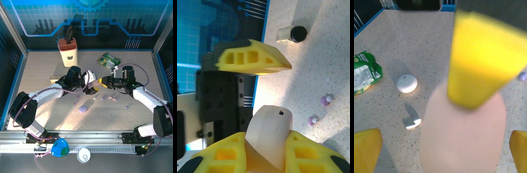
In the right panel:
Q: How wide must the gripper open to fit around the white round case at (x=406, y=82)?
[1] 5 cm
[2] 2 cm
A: 1
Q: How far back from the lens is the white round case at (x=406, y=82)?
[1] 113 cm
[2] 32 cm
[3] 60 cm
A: 2
